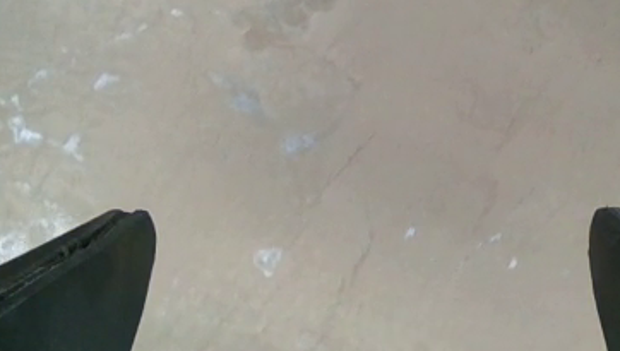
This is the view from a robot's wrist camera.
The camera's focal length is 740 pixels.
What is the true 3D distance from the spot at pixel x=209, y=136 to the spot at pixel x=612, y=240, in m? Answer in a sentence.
The spot at pixel x=209, y=136 and the spot at pixel x=612, y=240 sit about 0.307 m from each other.
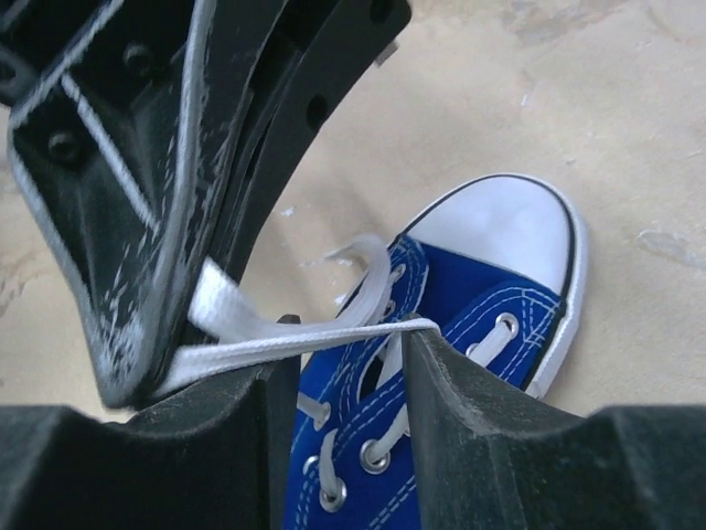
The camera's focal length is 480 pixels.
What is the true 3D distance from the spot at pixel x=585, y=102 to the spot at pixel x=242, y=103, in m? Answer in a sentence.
The spot at pixel x=585, y=102 and the spot at pixel x=242, y=103 sit about 0.227 m from each other.
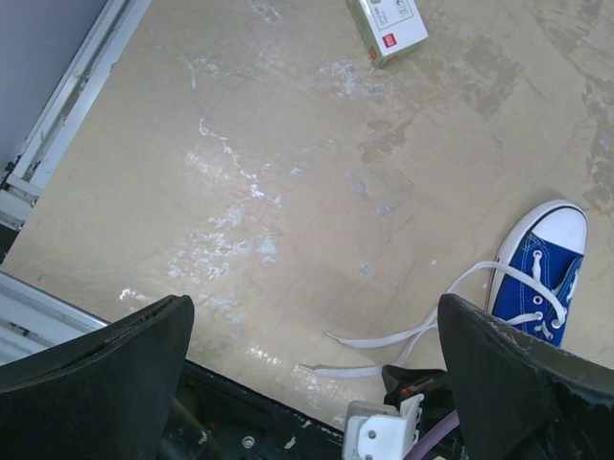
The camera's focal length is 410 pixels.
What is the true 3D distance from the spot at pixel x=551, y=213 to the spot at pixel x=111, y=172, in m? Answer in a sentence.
The spot at pixel x=551, y=213 and the spot at pixel x=111, y=172 sit about 0.481 m from each other.
